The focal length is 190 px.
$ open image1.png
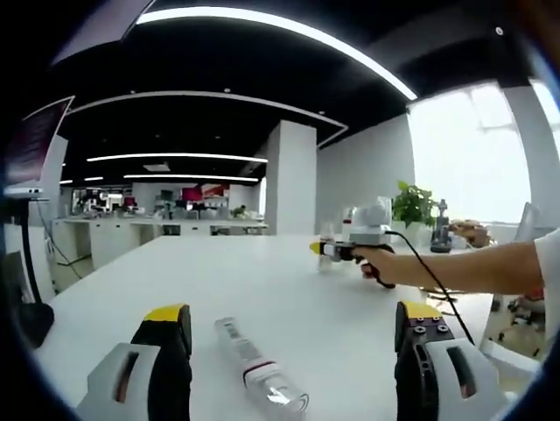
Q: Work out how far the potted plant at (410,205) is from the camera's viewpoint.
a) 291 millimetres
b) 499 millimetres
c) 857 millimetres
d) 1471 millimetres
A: c
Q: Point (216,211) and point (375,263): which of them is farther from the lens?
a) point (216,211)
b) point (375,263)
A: a
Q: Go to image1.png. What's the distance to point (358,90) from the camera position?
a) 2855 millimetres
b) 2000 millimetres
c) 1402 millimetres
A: b
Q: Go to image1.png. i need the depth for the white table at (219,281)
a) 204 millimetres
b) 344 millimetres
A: b
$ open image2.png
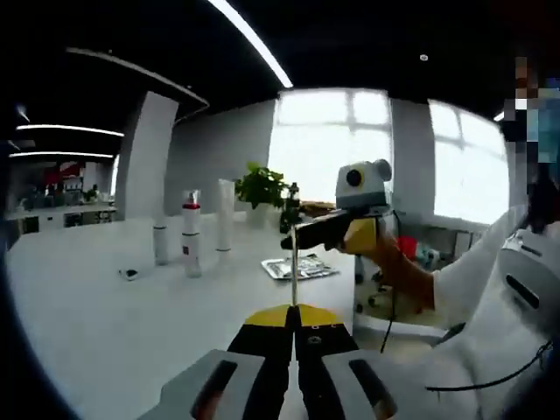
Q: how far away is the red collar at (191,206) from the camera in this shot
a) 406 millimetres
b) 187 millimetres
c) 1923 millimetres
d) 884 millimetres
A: a
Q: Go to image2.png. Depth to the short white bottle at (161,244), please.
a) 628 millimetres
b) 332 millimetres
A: b
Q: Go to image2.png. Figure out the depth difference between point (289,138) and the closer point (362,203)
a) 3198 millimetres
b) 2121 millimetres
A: b
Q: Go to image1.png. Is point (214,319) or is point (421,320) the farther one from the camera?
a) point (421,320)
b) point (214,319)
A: b
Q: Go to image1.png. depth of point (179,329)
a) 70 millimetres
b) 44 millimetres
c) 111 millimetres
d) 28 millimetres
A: a
